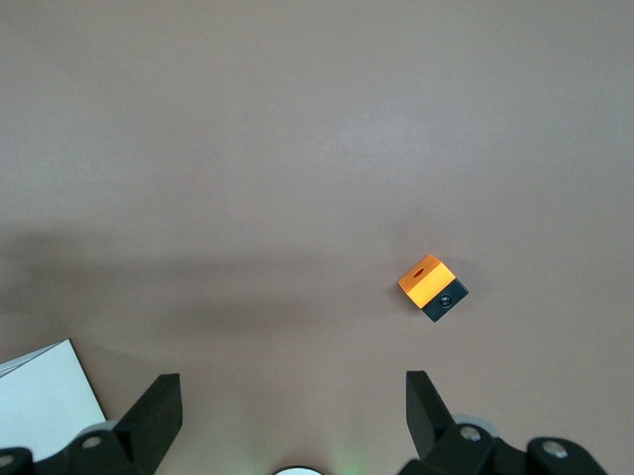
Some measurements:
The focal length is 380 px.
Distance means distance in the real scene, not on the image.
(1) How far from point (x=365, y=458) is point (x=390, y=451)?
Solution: 4.9 cm
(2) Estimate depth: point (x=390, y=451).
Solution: 69.1 cm
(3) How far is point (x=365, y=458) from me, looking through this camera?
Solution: 69.4 cm
